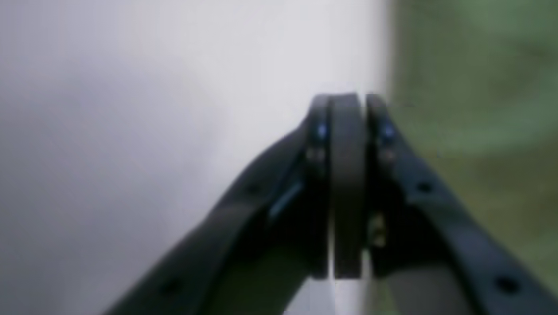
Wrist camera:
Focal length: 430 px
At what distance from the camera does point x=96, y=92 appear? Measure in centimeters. That's 18.8 cm.
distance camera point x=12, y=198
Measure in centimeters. The depth is 19.4 cm.
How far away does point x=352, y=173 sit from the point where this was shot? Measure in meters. 0.093 m or so.
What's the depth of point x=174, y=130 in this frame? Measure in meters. Depth: 0.179 m.
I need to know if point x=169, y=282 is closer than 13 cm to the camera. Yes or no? Yes.
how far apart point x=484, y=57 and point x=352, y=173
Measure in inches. They're about 3.8 in apart.
